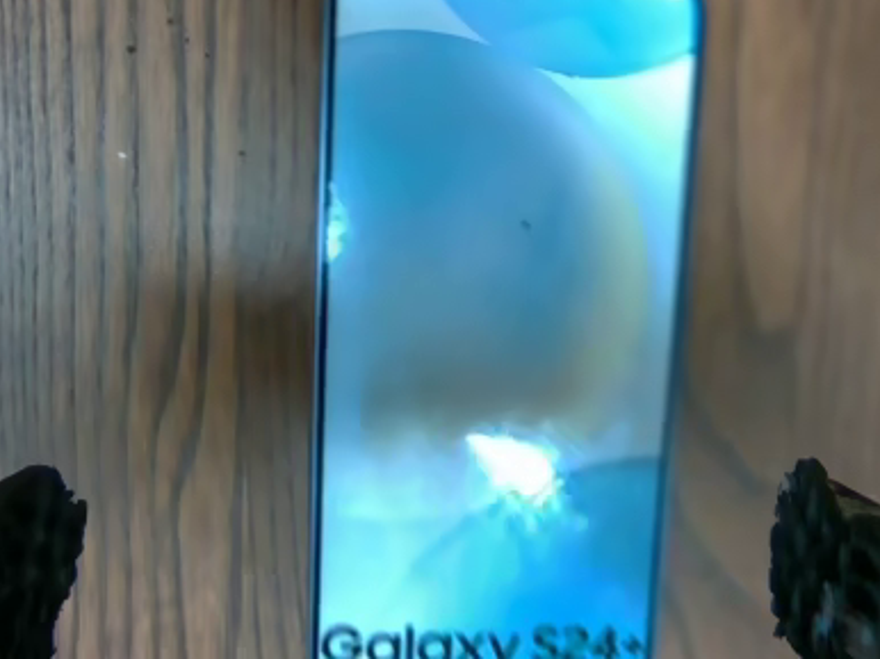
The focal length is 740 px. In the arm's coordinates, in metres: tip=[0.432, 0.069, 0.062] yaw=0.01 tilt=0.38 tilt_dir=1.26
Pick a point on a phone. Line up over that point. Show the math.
Phone: pixel (511, 80)
Going straight down, the gripper lands at: (394, 382)
Gap right in the image ≈ 0.024 m
Gap up in the image ≈ 0.062 m
Image right, in the arm's axes = (cos(yaw), sin(yaw)) = (cos(0.01), sin(0.01)) = (1.000, 0.010)
Image up, in the arm's axes = (-sin(yaw), cos(yaw)) = (-0.010, 1.000)
Move = gap right * image right + gap up * image up = 0.024 * (1.000, 0.010) + 0.062 * (-0.010, 1.000) = (0.023, 0.062) m
New position = tip + move = (0.432, 0.069) + (0.023, 0.062) = (0.455, 0.131) m
Length of the move = sqrt(0.023^2 + 0.062^2) = 0.066 m
Already lined up (within 0.02 m)? 0.066 >= 0.02, so no
